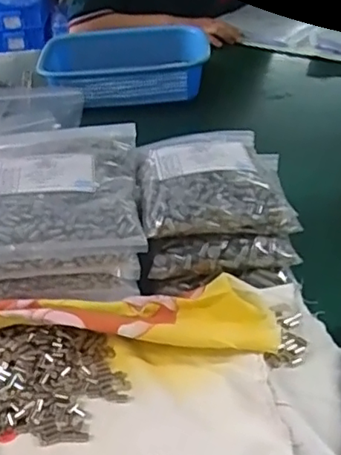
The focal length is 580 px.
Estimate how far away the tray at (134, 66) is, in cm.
103.5
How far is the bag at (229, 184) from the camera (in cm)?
60.0
